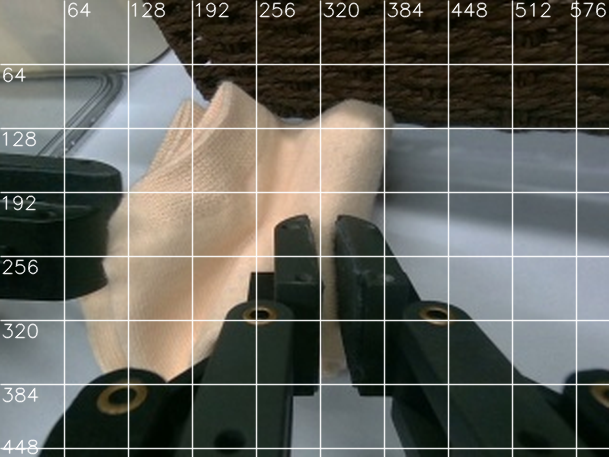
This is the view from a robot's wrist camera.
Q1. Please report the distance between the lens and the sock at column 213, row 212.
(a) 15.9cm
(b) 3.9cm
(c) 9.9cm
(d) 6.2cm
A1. c

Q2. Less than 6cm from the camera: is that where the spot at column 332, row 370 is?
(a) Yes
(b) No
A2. b

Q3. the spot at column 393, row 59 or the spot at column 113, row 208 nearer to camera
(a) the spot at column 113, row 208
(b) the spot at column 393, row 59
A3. a

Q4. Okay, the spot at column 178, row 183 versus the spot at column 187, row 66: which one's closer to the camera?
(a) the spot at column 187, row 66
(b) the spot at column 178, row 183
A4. b

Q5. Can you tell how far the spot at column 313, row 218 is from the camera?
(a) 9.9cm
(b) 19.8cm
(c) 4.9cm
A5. a

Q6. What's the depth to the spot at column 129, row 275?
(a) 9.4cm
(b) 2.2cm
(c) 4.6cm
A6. a

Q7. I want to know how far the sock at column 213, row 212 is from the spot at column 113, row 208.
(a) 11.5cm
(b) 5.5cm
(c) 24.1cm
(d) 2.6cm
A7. d

